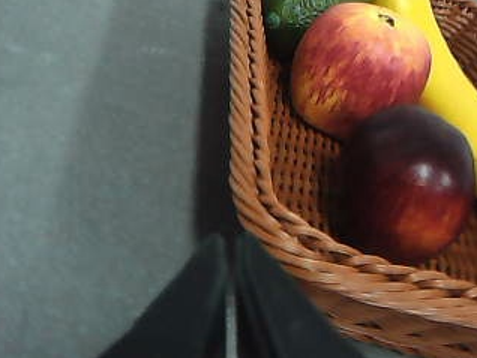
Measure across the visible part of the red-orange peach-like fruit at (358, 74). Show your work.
Actual size ≈ 7.0 cm
Endpoints: (325, 132), (392, 15)
Size in pixels = sqrt((392 - 325)^2 + (132 - 15)^2) = 135 px
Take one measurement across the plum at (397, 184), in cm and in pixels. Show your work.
Actual size ≈ 5.3 cm
Endpoints: (342, 184), (474, 184)
Size in pixels = 474 - 342 = 132 px
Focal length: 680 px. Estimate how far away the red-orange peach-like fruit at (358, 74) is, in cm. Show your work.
Distance = focal length * actual size / size in pixels = 680 * 7.0 / 135 = 35.3 cm
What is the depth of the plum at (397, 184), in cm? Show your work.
Distance = focal length * actual size / size in pixels = 680 * 5.3 / 132 = 27.3 cm
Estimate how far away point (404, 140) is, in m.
0.29
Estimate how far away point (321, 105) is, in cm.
35.1
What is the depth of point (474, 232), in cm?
34.6
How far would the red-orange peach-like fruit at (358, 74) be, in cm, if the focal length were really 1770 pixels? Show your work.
Distance = focal length * actual size / size in pixels = 1770 * 7.0 / 135 = 91.8 cm
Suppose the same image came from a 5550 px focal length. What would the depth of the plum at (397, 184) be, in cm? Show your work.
Distance = focal length * actual size / size in pixels = 5550 * 5.3 / 132 = 222.8 cm
